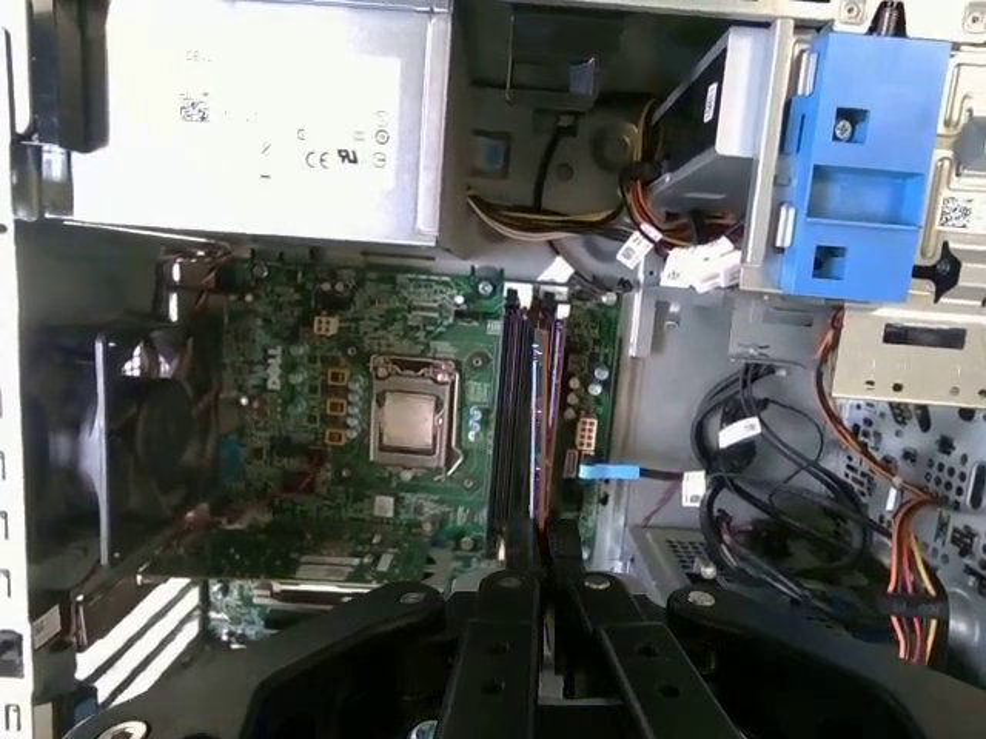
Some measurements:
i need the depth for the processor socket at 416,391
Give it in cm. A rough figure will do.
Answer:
Approximately 36 centimeters.
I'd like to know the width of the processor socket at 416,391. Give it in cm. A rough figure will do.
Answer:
Approximately 5 centimeters.
